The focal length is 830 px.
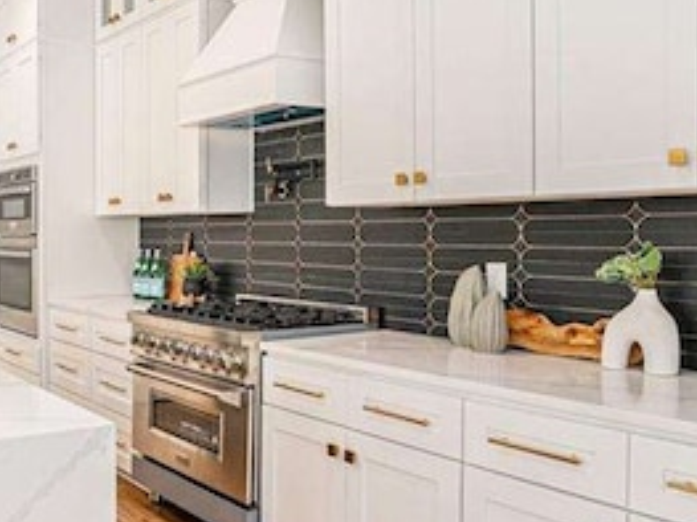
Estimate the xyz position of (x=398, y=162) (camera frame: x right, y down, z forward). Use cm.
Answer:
(15, -34, 292)

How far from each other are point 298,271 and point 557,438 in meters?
1.88

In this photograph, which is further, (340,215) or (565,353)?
(340,215)

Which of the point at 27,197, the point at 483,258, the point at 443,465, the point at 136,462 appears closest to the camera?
the point at 443,465

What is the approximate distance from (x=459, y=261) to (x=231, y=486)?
120cm

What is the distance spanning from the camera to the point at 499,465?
7.65ft

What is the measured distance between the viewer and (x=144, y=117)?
13.9 feet

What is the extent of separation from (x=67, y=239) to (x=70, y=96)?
83 cm

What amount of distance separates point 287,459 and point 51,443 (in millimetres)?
1551

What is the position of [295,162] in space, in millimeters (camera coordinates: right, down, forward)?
(-251, -446, 3801)

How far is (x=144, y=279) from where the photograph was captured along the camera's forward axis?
15.1 ft

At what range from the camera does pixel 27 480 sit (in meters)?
1.49

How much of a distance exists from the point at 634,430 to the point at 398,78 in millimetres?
1374

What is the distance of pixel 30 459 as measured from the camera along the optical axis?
149cm

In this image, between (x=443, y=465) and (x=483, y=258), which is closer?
(x=443, y=465)

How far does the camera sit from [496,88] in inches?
104

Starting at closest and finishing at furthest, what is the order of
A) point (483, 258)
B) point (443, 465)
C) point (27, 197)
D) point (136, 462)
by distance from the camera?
point (443, 465) → point (483, 258) → point (136, 462) → point (27, 197)

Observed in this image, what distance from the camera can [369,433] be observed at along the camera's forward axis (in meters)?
2.68

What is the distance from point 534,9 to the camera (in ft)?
8.37

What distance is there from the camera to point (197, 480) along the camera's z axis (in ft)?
11.2

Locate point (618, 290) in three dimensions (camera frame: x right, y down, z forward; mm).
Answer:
(786, 79, 2819)

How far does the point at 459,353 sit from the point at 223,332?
0.88m

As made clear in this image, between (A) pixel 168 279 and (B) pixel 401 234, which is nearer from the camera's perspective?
(B) pixel 401 234
